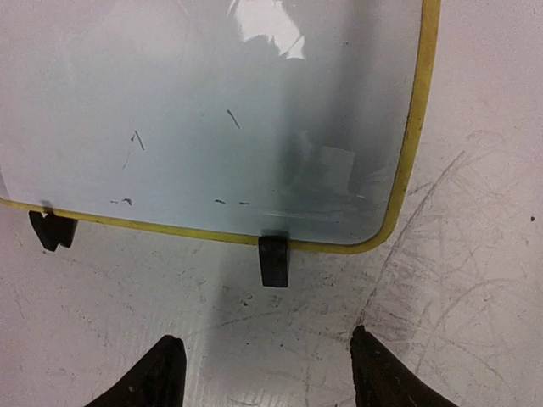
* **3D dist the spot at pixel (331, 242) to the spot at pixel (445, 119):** 13.8 centimeters
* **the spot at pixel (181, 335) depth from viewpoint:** 15.7 centimeters
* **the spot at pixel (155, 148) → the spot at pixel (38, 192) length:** 10.4 centimeters
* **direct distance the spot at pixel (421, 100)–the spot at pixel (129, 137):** 11.9 centimeters
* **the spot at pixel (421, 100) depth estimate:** 9.0 centimeters
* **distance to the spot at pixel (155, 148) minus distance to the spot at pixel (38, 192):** -3.0 centimeters
